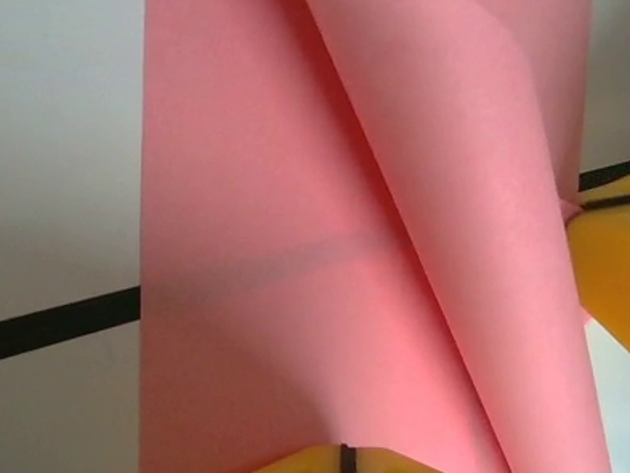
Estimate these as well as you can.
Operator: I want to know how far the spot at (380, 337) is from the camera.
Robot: about 100 mm
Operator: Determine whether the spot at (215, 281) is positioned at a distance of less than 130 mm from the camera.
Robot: yes
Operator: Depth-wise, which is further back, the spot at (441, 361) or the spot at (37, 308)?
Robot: the spot at (441, 361)
